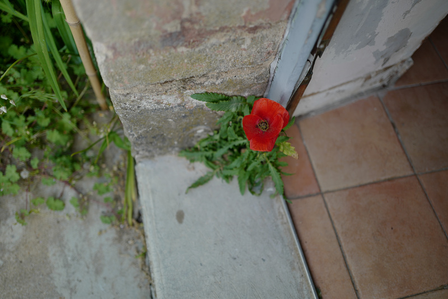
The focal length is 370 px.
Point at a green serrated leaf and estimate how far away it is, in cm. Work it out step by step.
Pixel: (228, 104)
Endpoints: (207, 106), (247, 103)
Size in pixels = √((247 - 207)² + (106 - 103)²) = 40 px
Actual size ≈ 6.8 cm
Depth = focal length · actual size / size in pixels = 370 · 6.8 / 40 = 62.9 cm
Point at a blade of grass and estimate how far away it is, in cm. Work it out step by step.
Pixel: (56, 54)
Endpoints: (42, 12), (77, 96)
Size in pixels = √((77 - 42)² + (96 - 12)²) = 91 px
Actual size ≈ 16.7 cm
Depth = focal length · actual size / size in pixels = 370 · 16.7 / 91 = 67.9 cm
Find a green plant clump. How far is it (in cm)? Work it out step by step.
Pixel: (236, 148)
Endpoints: (191, 96), (280, 193)
Size in pixels = √((280 - 191)² + (193 - 96)²) = 132 px
Actual size ≈ 24.9 cm
Depth = focal length · actual size / size in pixels = 370 · 24.9 / 132 = 69.8 cm
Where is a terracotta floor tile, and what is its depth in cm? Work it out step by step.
Pixel: (354, 145)
Endpoints: (303, 139), (403, 152)
Size in pixels = √((403 - 303)² + (152 - 139)²) = 101 px
Actual size ≈ 22.0 cm
Depth = focal length · actual size / size in pixels = 370 · 22.0 / 101 = 80.6 cm
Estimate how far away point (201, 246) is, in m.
0.70
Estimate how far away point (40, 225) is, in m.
0.73
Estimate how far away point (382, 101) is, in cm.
85.6
